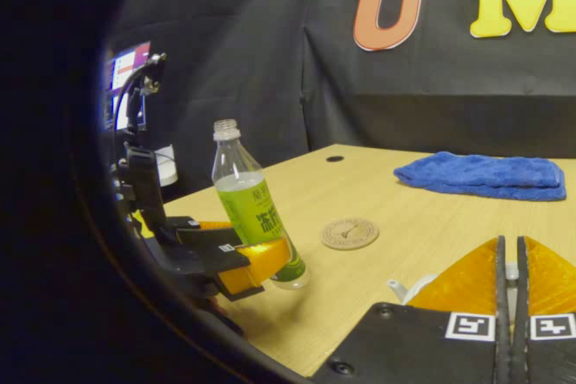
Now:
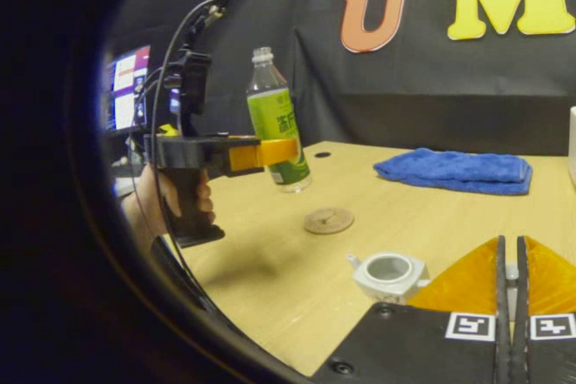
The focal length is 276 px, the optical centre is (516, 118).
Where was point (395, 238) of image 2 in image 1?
[428, 250]
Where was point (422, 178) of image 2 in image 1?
[449, 185]
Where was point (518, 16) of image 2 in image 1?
[545, 14]
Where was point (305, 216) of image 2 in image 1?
[323, 228]
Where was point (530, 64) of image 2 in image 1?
[559, 63]
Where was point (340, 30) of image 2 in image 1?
[353, 27]
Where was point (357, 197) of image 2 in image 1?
[378, 205]
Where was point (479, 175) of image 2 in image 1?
[512, 180]
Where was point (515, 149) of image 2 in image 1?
[544, 151]
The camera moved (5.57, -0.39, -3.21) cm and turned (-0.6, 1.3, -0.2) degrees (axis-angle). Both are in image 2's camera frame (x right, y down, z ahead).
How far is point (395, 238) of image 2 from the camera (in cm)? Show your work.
In image 1: (428, 250)
Lens distortion: too large to triangulate
Depth by eye ≈ 34.3 cm
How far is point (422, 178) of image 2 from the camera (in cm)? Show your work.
In image 1: (449, 185)
Lens distortion: too large to triangulate
Depth by eye ≈ 56.0 cm
